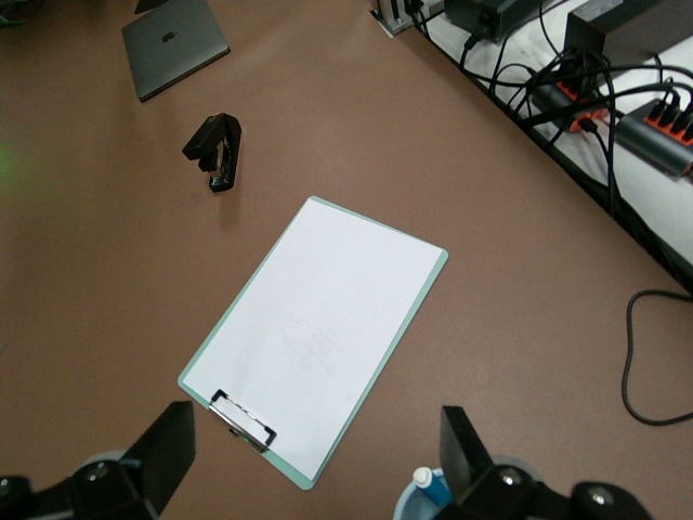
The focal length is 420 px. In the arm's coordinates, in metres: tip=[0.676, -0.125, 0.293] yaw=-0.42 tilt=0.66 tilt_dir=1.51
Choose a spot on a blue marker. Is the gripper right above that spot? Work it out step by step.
Blue marker: pixel (432, 485)
Going straight down, the gripper lands at: (416, 458)
Offset right in the image ≈ 0.024 m
Offset up in the image ≈ -0.026 m
Image right, in the arm's axes = (cos(yaw), sin(yaw)) = (cos(-0.42), sin(-0.42)) = (0.913, -0.408)
Image up, in the arm's axes = (-sin(yaw), cos(yaw)) = (0.408, 0.913)
Move = offset right × image right + offset up × image up = 0.024 × (0.913, -0.408) + (-0.026) × (0.408, 0.913) = (0.011, -0.034) m
New position = tip + move = (0.676, -0.125) + (0.011, -0.034) = (0.687, -0.159) m
Length of the move = √(0.011² + (-0.034)²) = 0.036 m
Lined up (within 0.02 m)? 0.036 ≥ 0.02, so no
